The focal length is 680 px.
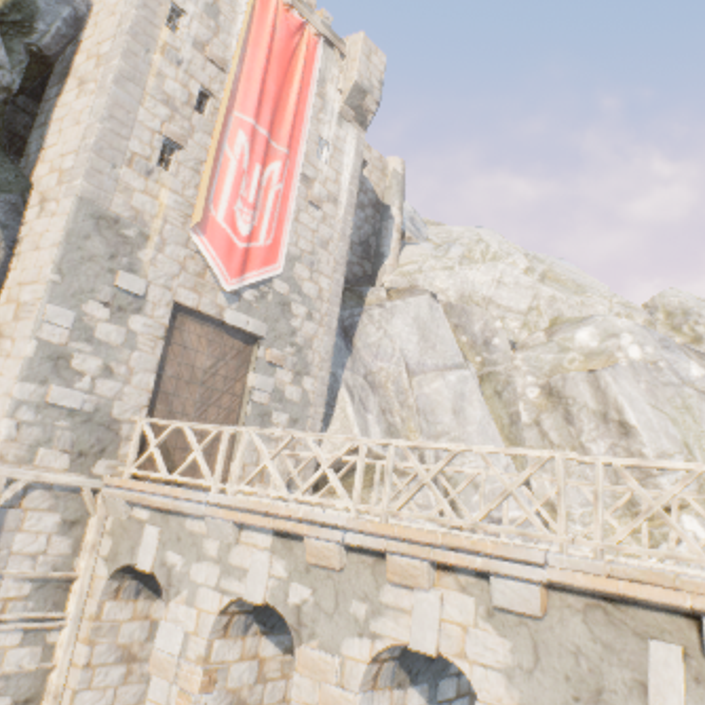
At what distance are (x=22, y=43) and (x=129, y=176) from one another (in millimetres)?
3827

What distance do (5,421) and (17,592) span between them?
305cm

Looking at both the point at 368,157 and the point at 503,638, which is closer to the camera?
the point at 503,638

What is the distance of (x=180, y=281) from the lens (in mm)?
15643

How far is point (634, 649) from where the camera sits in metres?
8.20

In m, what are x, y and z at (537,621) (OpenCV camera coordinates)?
(2.24, 3.17, 8.86)

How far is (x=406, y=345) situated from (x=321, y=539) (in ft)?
47.4

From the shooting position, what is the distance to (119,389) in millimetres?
14401

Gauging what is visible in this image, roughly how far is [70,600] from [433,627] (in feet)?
25.3

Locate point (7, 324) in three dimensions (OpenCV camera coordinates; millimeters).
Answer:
(-6925, -652, 13516)

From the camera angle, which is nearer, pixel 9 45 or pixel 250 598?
pixel 250 598

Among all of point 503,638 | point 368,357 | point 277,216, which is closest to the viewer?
point 503,638

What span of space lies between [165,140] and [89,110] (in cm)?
179

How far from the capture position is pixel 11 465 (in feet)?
41.4

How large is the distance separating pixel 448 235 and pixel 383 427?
13.0m

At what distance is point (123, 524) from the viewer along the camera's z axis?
1371 centimetres

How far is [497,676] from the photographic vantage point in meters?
9.00

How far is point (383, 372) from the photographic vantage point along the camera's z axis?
23.7 m

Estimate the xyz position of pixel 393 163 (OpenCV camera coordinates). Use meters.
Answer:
(1.80, -8.32, 28.43)

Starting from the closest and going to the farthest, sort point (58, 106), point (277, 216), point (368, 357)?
point (58, 106)
point (277, 216)
point (368, 357)

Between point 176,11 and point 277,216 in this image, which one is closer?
point 176,11

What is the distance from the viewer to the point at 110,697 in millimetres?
13868

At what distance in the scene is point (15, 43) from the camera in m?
13.9
